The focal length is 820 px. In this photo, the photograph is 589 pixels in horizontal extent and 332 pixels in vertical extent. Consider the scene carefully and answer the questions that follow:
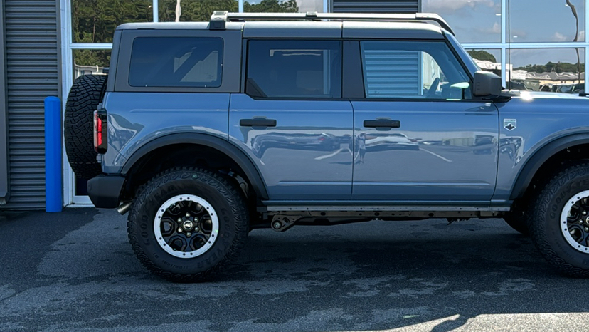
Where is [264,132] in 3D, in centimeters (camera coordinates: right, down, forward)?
(-22, -25, 614)

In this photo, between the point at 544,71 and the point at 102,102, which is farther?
the point at 544,71

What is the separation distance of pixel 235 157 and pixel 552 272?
2602 millimetres

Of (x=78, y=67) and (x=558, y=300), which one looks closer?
(x=558, y=300)

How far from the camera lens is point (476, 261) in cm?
676

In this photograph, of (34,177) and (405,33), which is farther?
(34,177)

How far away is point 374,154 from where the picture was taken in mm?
6107

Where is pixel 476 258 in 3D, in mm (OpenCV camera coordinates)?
(1530, 776, 6867)

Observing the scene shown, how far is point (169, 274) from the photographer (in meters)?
6.20

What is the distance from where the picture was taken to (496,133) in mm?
6045

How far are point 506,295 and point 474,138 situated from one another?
1.17 metres

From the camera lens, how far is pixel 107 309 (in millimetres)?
5597

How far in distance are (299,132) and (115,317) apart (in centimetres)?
183

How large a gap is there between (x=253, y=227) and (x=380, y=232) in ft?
6.68

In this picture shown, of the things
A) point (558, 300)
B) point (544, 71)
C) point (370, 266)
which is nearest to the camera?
point (558, 300)

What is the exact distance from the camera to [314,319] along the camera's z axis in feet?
17.1

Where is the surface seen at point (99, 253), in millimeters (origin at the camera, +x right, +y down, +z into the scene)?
(-1697, 766, 7433)

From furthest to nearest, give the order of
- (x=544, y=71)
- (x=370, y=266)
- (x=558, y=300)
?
(x=544, y=71) → (x=370, y=266) → (x=558, y=300)

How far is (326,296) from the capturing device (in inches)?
228

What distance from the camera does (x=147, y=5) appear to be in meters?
10.2

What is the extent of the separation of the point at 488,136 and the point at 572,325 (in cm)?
165

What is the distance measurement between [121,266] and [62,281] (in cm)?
59

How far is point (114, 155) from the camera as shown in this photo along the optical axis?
6.24 m
